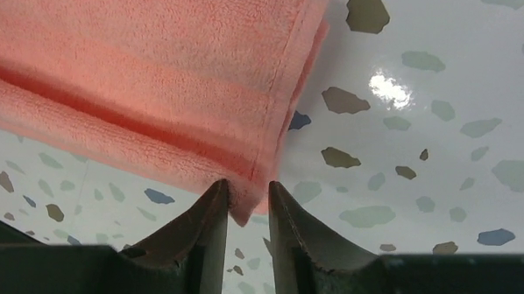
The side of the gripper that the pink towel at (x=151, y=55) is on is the left.
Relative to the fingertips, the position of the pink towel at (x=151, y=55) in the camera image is higher.
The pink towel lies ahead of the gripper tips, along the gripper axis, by 0.033 meters.
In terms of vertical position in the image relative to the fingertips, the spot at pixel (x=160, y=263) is further down.
